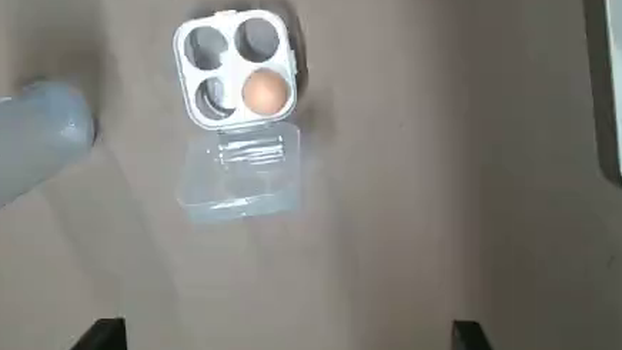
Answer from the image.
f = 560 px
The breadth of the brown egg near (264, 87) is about 1.5 in.
